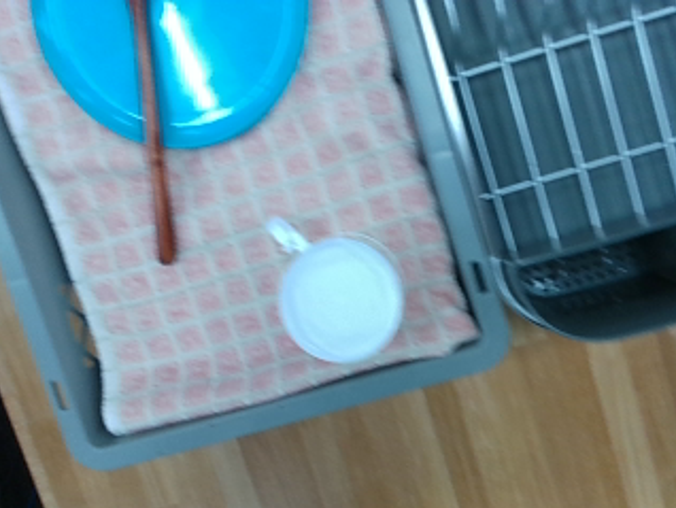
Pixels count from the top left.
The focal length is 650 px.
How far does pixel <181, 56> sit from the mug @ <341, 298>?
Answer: 19.0 centimetres
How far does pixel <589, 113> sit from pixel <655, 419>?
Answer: 25.2 centimetres
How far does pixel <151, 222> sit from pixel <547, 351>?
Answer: 31.9 centimetres
